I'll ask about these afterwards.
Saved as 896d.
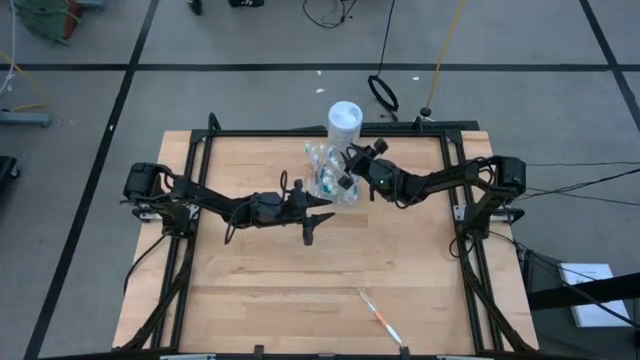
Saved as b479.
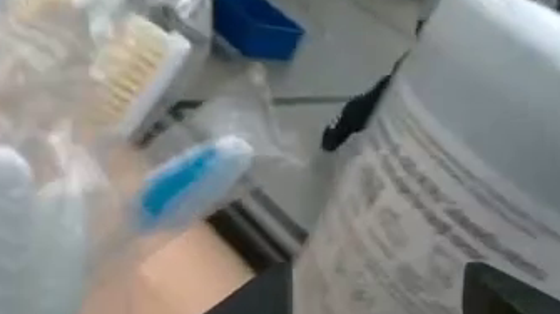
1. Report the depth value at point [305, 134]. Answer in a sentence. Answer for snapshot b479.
That's 247.6 cm.
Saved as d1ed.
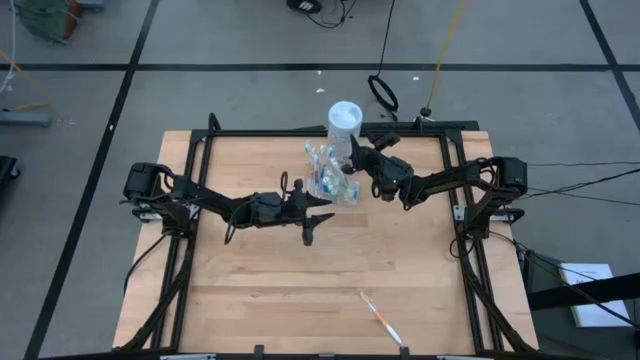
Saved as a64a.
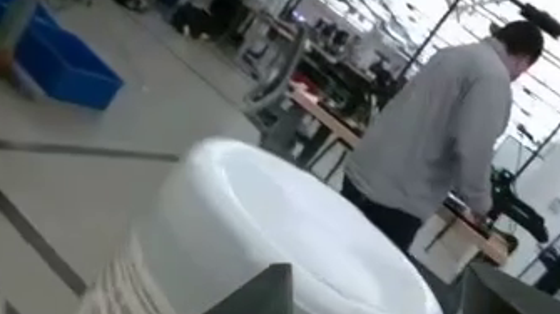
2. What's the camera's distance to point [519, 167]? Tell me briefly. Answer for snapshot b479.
About 11.4 cm from the camera.
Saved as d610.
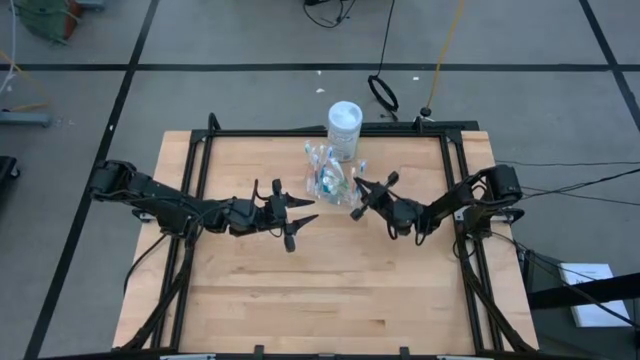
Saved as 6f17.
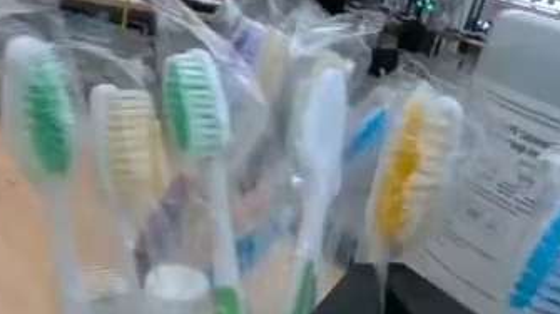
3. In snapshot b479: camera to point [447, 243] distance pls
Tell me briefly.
Close to 12.6 cm.
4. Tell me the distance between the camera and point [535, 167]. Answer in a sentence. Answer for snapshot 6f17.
It's 20.4 cm away.
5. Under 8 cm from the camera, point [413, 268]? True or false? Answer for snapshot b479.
false
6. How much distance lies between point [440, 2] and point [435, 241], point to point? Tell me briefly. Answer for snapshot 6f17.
About 520.8 cm apart.
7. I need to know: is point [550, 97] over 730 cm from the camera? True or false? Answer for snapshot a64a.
false
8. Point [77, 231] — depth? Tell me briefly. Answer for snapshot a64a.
Maybe 201.6 cm.
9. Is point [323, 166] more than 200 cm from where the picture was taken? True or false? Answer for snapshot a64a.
true
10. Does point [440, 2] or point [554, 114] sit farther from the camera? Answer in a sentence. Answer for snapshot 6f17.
My answer is point [440, 2].
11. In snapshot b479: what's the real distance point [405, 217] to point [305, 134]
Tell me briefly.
About 234.5 cm.
